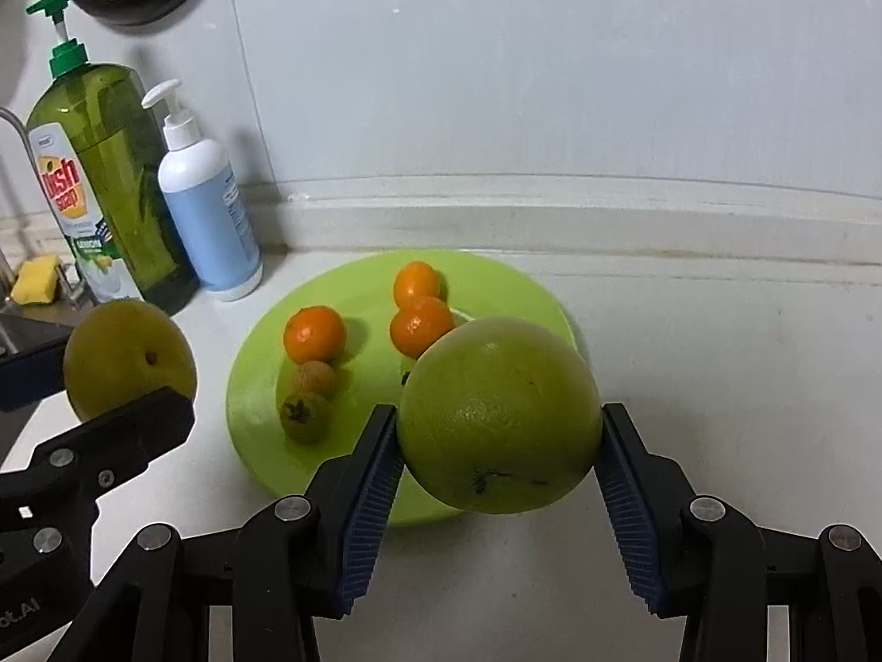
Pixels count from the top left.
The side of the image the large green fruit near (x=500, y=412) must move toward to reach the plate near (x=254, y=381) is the left.
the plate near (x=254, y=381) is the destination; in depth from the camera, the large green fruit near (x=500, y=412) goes farther
